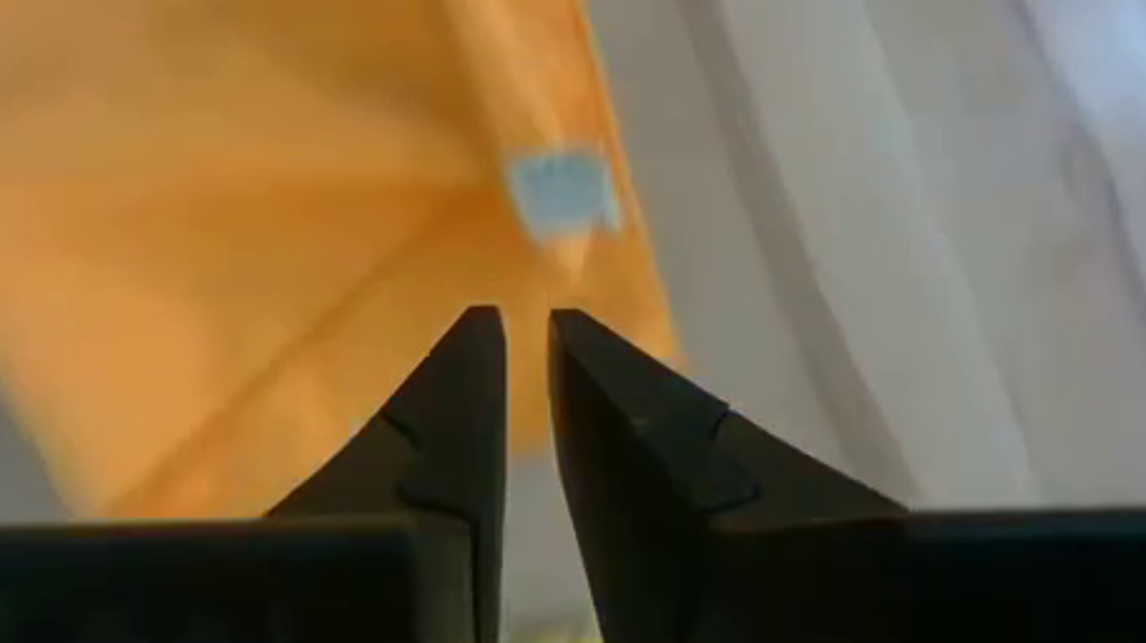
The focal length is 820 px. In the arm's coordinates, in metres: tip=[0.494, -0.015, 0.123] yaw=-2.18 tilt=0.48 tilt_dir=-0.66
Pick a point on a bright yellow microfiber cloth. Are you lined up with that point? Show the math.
Bright yellow microfiber cloth: at (227, 43)
Spot straight below the gripper: (494, 322)
Error right in the image ~ -0.076 m
Error up in the image ~ 0.079 m
Image right, in the arm's axes = (cos(yaw), sin(yaw)) = (cos(-2.18), sin(-2.18)) = (-0.572, -0.820)
Image up, in the arm's axes = (-sin(yaw), cos(yaw)) = (0.820, -0.572)
Move = error right * image right + error up * image up = -0.076 * (-0.572, -0.820) + 0.079 * (0.820, -0.572) = (0.108, 0.017) m
Goal = tip + move = (0.494, -0.015) + (0.108, 0.017) = (0.602, 0.002) m
Length of the move = sqrt(0.108**2 + 0.017**2) = 0.109 m
Lined up (within 0.02 m)? 0.109 >= 0.02, so no
